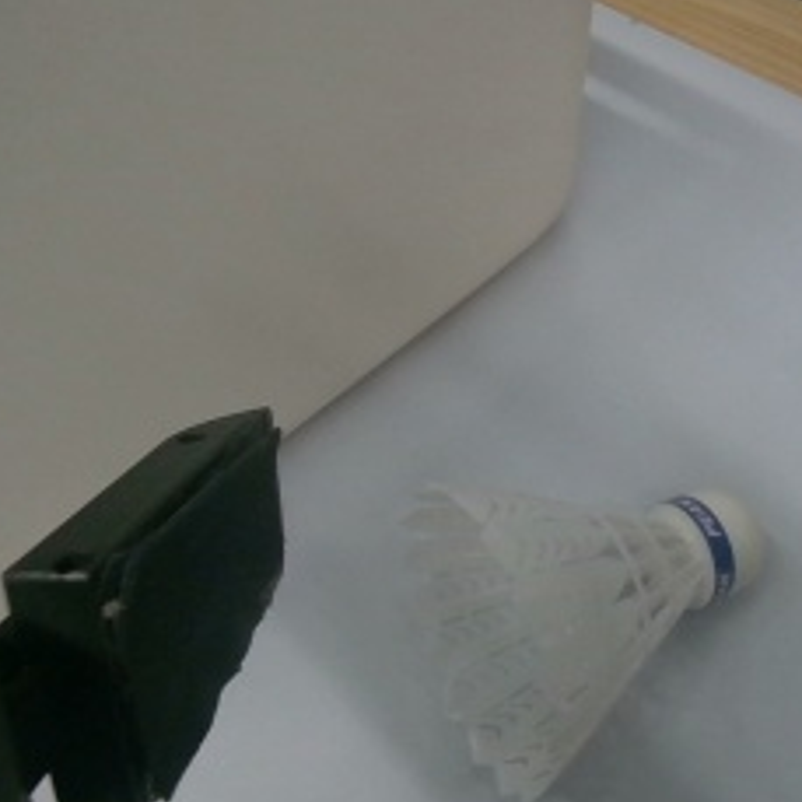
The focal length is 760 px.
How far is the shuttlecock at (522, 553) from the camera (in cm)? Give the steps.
Actual size ≈ 5.2 cm
Opposite edges: (454, 488), (641, 667)
Size in the image = sqrt((641 - 454)^2 + (667 - 488)^2) = 259 px
Distance = focal length * actual size / size in the image = 760 * 5.2 / 259 = 15.3 cm
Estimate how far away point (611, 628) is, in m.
0.145
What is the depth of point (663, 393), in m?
0.222
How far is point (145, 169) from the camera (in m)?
0.121
